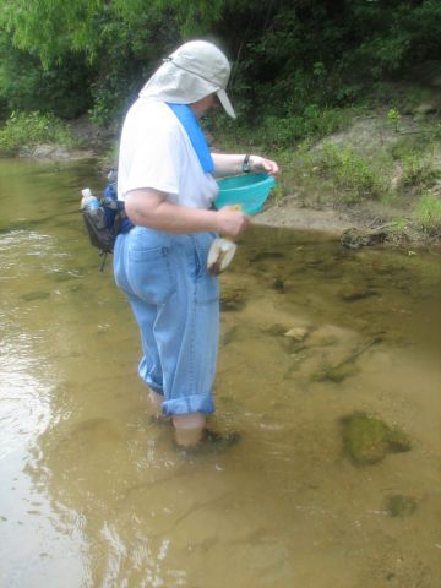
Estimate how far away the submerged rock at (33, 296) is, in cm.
485.5
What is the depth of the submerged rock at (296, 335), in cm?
387.5
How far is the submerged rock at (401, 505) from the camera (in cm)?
228.7
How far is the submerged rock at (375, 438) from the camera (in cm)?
271.9
